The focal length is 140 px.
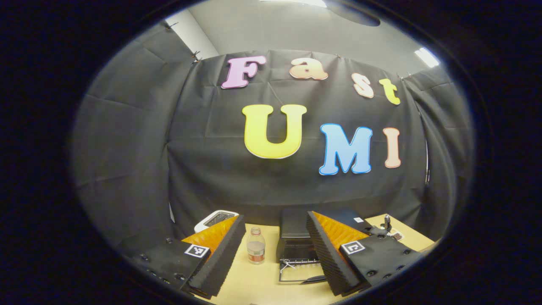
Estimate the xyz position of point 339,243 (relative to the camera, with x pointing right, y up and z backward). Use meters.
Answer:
(0.050, -0.073, -0.070)

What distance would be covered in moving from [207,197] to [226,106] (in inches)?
25.00

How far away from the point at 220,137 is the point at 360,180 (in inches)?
34.36

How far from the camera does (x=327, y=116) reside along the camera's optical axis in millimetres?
706

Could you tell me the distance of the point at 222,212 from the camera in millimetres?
576

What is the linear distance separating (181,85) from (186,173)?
0.71 m

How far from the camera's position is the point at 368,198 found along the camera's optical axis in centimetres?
68.0

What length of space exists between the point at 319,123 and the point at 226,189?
0.68 metres

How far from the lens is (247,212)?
28.74 inches

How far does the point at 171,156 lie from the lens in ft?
2.25

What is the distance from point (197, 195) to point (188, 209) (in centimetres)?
15.4

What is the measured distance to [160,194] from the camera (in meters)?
0.56

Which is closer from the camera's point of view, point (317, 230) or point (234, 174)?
point (317, 230)

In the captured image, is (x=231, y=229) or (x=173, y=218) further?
(x=173, y=218)

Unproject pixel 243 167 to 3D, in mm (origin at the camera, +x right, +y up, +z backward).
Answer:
(-147, -71, -715)

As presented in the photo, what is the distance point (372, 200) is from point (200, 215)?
1164mm

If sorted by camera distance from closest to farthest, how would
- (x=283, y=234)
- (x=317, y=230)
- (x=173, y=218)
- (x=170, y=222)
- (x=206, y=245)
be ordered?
(x=206, y=245), (x=317, y=230), (x=283, y=234), (x=170, y=222), (x=173, y=218)

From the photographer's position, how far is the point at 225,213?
0.57 m

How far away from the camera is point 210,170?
0.72m

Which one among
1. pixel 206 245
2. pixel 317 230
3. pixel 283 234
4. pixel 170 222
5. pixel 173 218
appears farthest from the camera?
pixel 173 218

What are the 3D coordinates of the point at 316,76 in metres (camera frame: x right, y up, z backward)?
(0.304, 0.599, -0.718)

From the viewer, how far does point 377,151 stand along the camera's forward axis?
678 mm

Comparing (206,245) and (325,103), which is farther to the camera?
(325,103)
